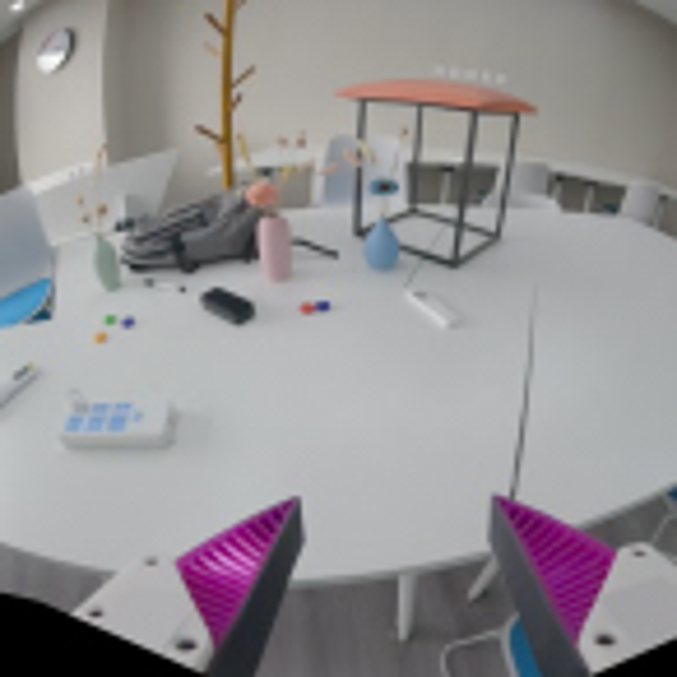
Estimate how far from the lens the white worktop near (577, 345) is. In mm, please. Just the number. 734
Estimate how far from the lens the spot at pixel (104, 95) is. In mm, please. Just the number. 2069
Estimate how far from the lens the spot at pixel (656, 90) is. In mm, please. Just the number. 2429
Estimate how far from the lens the spot at pixel (377, 248) is. In mm, please. Just the number. 979
Estimate how far from the lens the spot at pixel (364, 466) is. In mm, please. Just the number. 524
